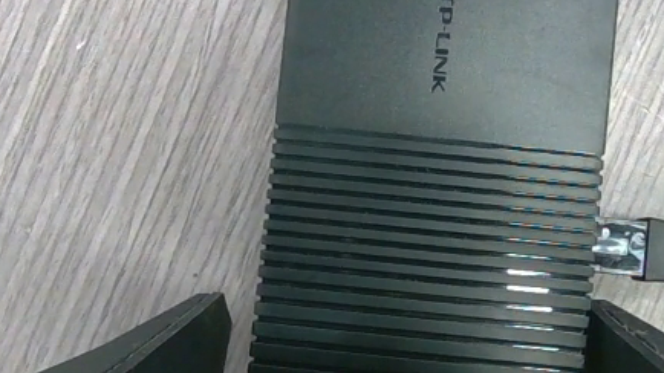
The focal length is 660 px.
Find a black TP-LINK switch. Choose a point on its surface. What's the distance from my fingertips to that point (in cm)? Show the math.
Where the fingertips would meet: at (397, 312), depth ≈ 14.9 cm
Black TP-LINK switch: at (450, 57), depth ≈ 12.8 cm
Ahead = object depth - fingertip depth = 12.8 - 14.9 = -2.1 cm
Right of the fingertips ≈ 1.1 cm
Down from the fingertips ≈ -5.2 cm
Total distance = sqrt(ahead^2 + right^2 + down^2) = sqrt((-2.1)^2 + 1.1^2 + (-5.2)^2) = 5.7 cm
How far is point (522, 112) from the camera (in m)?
0.128
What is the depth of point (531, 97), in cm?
12.8
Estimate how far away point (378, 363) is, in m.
0.127
